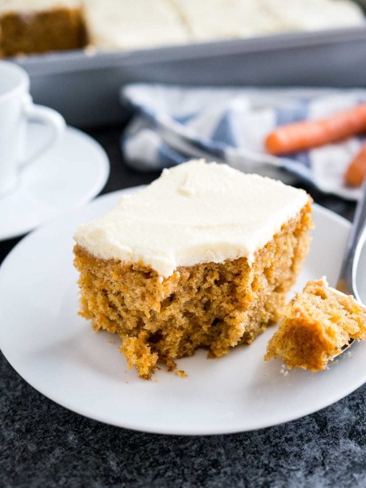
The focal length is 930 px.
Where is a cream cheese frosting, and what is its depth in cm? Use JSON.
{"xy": [194, 218], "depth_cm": 34.7}
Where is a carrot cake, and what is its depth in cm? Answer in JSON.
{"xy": [192, 261], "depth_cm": 33.5}
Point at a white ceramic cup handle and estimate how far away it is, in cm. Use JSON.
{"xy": [47, 120], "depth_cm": 45.8}
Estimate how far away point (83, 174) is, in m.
0.466
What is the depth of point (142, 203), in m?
0.357
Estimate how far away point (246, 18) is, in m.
0.595
